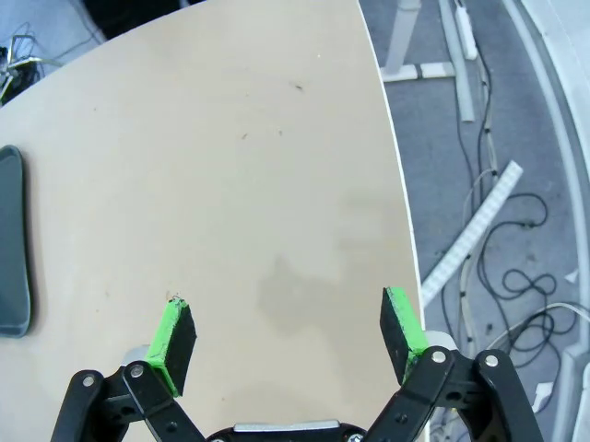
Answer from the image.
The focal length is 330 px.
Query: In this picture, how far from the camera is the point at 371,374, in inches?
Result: 9.8 in.
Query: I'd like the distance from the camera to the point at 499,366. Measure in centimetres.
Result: 8.1 cm.
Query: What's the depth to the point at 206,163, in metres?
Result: 0.295 m.
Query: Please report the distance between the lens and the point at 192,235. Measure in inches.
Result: 11.4 in.
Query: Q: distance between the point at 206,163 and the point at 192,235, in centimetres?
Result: 6.7 cm.
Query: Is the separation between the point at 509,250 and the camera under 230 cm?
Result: Yes.
